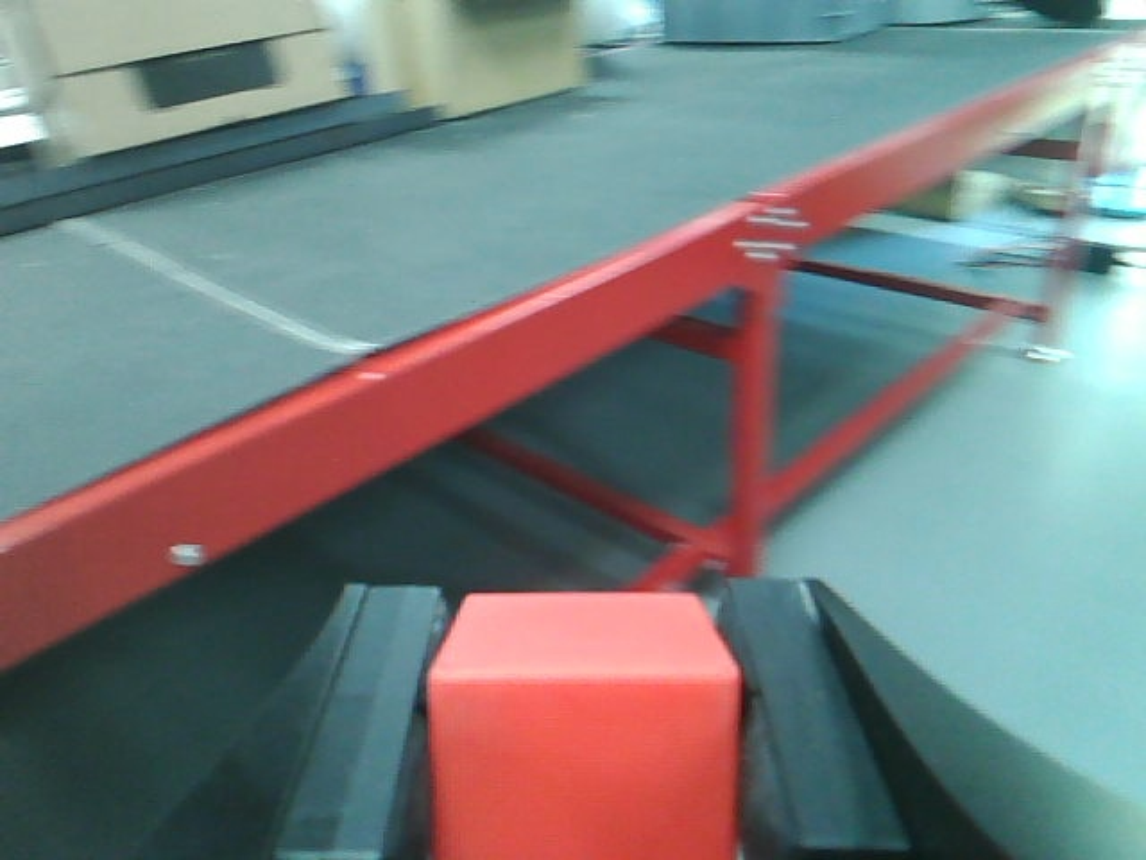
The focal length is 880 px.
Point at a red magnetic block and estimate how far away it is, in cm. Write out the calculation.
Location: (586, 708)
Edge pixels: (430, 726), (738, 726)
Span in the image = 738 − 430 = 308 px
Physical span ≈ 3.4 cm
Distance = focal length × physical span ÷ span in the image = 880 × 3.4 ÷ 308 = 9.7 cm
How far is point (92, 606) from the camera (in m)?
0.657
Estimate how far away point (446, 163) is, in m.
1.437
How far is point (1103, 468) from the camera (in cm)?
184.5
